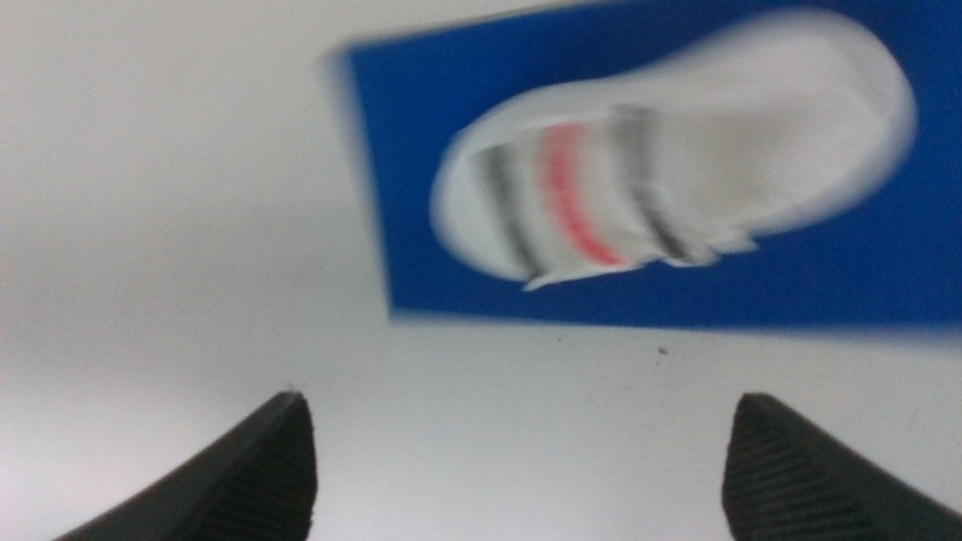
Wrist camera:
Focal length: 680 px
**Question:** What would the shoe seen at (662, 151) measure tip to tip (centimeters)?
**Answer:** Roughly 14.7 centimeters.

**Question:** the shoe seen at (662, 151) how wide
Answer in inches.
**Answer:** Roughly 2.5 inches.

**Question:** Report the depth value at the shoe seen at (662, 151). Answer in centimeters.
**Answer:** Roughly 18.6 centimeters.

